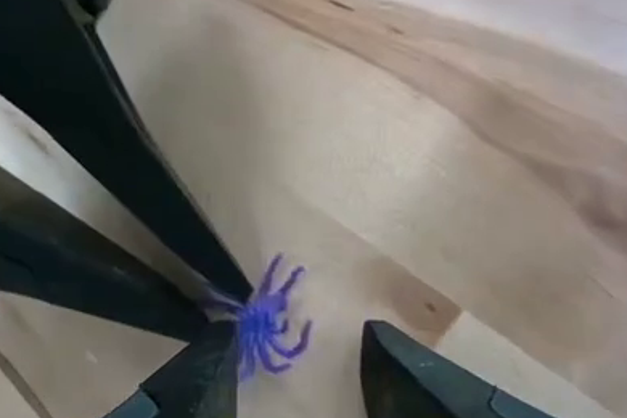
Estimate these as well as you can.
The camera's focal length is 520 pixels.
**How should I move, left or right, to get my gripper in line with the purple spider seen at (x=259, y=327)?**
left

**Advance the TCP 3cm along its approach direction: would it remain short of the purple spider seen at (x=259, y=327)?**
no

